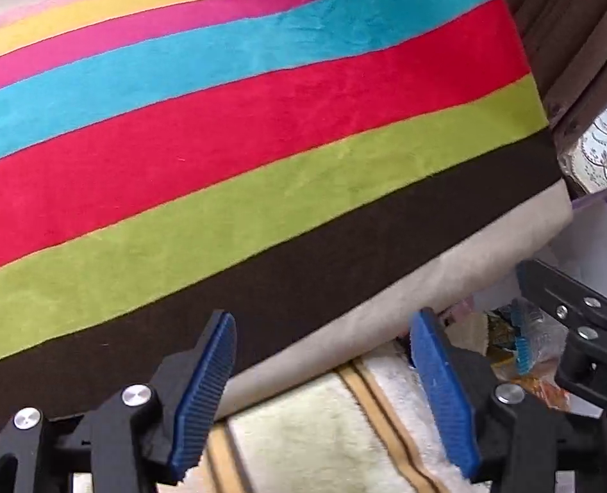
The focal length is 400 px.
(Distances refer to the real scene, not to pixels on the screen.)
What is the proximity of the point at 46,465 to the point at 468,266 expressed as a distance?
208mm

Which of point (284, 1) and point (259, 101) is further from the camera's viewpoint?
point (284, 1)

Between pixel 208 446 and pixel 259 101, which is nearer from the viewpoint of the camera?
pixel 208 446

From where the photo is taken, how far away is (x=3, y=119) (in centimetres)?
18.3

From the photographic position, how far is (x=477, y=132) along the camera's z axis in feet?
0.844

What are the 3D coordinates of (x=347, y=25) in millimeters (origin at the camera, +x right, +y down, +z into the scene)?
(33, -172, 272)

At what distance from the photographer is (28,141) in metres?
0.181

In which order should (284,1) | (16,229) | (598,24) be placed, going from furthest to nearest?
(598,24)
(284,1)
(16,229)

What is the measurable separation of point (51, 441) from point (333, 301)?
0.135 m

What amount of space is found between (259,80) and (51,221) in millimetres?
151

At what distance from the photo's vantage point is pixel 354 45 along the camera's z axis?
269 mm

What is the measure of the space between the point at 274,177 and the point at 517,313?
0.261 metres

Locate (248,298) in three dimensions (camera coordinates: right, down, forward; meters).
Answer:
(-0.024, 0.023, 0.173)

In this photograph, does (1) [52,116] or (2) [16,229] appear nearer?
(2) [16,229]

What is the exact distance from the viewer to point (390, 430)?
0.148m

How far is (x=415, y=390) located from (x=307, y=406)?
5.7 centimetres

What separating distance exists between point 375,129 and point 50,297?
206 millimetres

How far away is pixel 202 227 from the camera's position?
184 millimetres

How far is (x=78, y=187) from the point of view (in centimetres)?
17.8

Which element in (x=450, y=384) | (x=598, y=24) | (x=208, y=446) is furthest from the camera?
(x=598, y=24)

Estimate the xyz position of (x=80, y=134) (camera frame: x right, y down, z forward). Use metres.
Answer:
(-0.127, -0.061, 0.192)

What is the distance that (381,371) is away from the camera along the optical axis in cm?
17.9

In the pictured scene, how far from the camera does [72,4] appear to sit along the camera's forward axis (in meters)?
0.240
